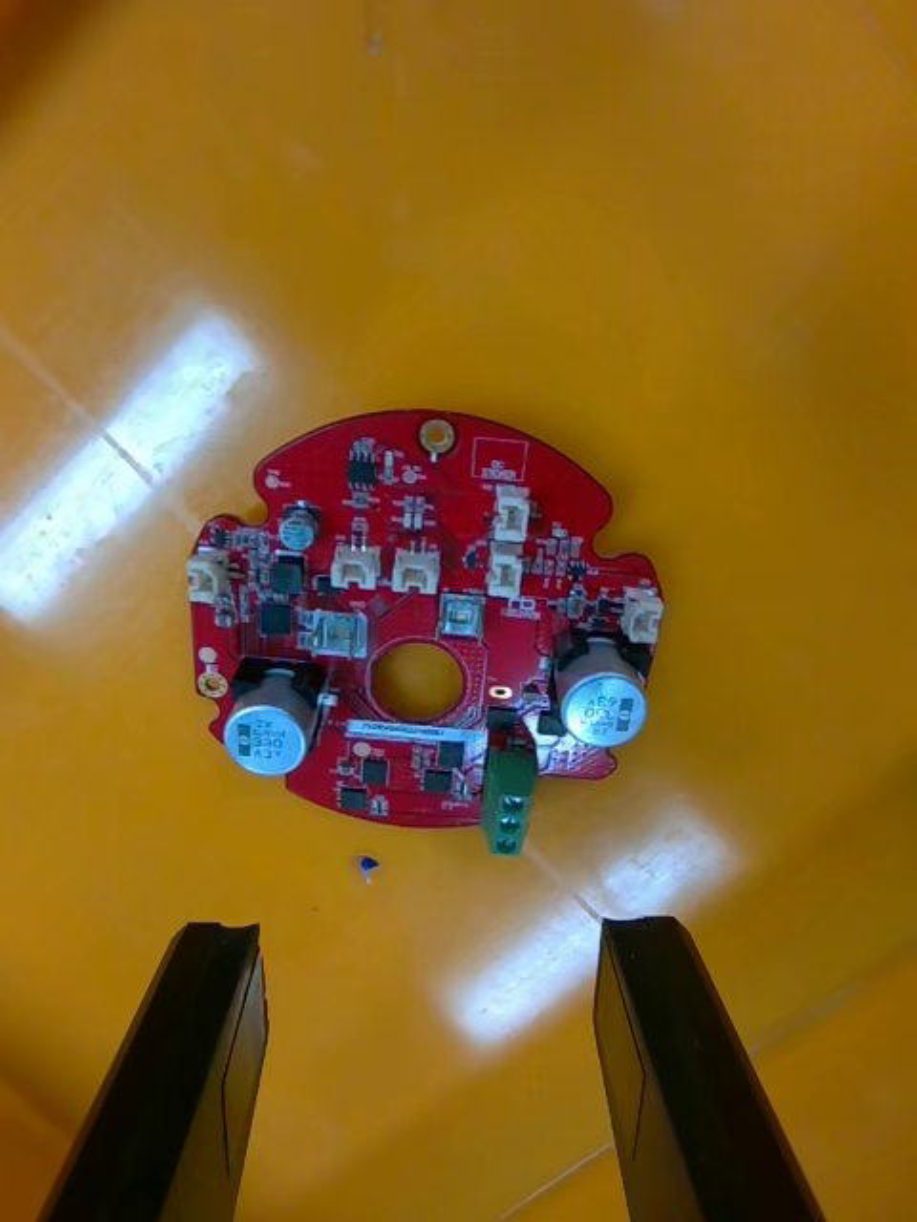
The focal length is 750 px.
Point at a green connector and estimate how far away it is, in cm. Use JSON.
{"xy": [507, 783], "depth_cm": 14.8}
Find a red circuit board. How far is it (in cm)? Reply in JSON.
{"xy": [381, 482], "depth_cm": 13.6}
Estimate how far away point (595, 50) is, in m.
0.13
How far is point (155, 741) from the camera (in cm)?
16.6
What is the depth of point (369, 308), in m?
0.14
